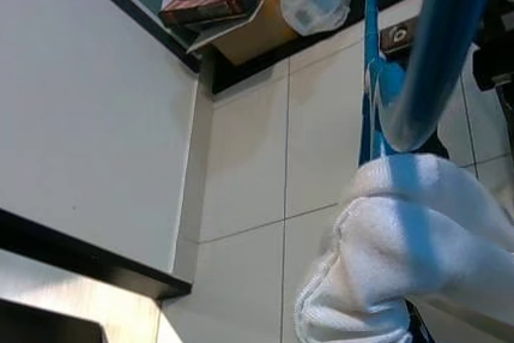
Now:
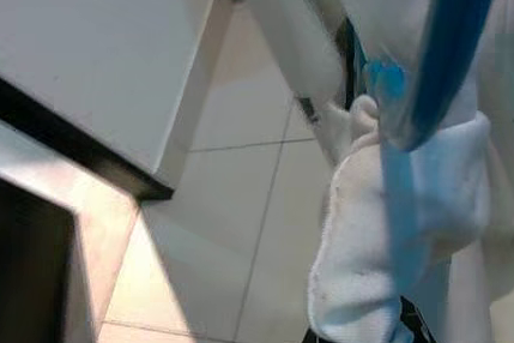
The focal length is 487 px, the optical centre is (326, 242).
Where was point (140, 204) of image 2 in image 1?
[161, 304]
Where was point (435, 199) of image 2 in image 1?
moved
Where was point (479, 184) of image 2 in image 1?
moved
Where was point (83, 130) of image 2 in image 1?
[100, 247]
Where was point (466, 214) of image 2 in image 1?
moved
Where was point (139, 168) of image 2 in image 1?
[155, 269]
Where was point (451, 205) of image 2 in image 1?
moved
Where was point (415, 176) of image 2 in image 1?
moved
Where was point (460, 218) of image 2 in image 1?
moved
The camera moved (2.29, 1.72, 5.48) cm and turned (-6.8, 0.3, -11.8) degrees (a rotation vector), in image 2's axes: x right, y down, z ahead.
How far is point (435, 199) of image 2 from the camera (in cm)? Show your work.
Same point in image 1: it moved, so can't triangulate
Depth by eye ≈ 8.3 cm
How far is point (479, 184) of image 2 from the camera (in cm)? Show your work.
Same point in image 1: it moved, so can't triangulate
Depth by eye ≈ 9.1 cm
